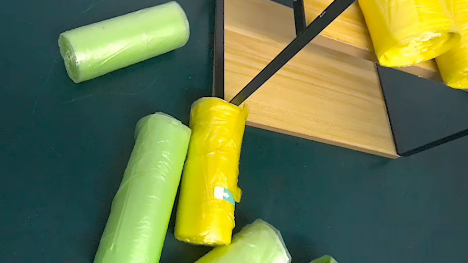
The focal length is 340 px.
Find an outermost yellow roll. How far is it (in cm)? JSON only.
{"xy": [217, 120], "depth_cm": 34.4}
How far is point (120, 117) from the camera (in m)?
0.36
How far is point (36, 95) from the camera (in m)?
0.34
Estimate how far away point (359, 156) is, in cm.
46.1
